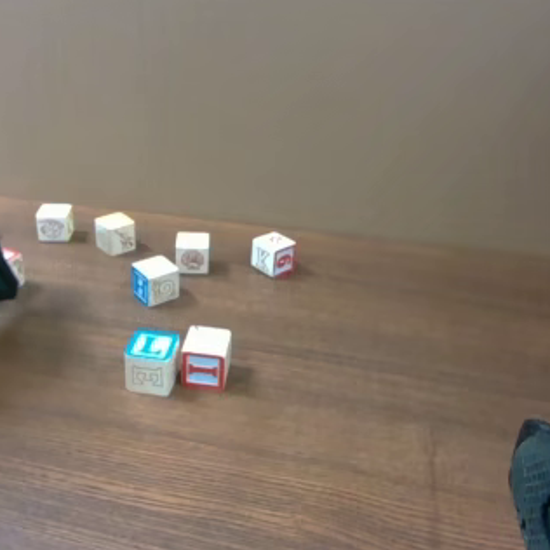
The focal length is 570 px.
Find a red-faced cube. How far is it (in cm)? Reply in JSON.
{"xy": [204, 362], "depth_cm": 37.8}
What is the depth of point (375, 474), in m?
0.329
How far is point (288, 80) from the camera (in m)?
0.568
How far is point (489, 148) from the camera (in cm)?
56.4
